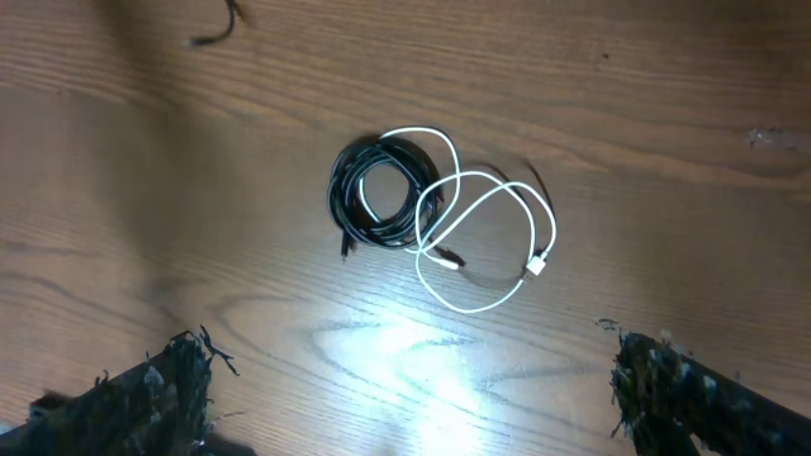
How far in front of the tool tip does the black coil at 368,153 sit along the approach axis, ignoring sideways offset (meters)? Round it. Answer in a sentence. In the gripper's forward direction, the gap from the tips to the black coil at 368,153 measures 0.31 meters.
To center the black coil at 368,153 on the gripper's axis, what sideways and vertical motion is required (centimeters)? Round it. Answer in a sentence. Aligning the claw with the black coil at 368,153 in the tool frame takes 3 centimeters left and 3 centimeters down.
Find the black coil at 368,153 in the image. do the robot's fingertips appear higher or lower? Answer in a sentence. In the image, the robot's fingertips appear lower than the black coil at 368,153.
